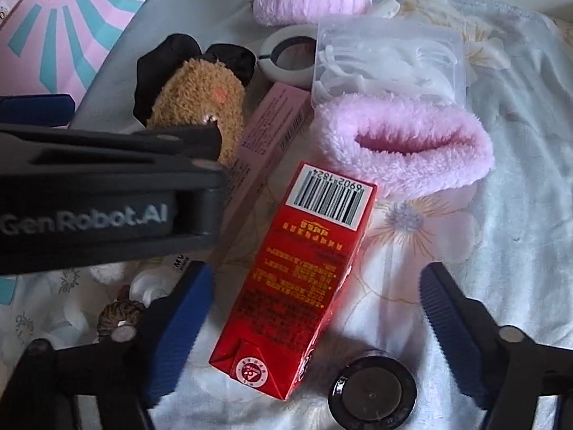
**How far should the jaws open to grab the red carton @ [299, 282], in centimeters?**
3.1

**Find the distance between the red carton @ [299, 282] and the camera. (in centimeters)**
10.5

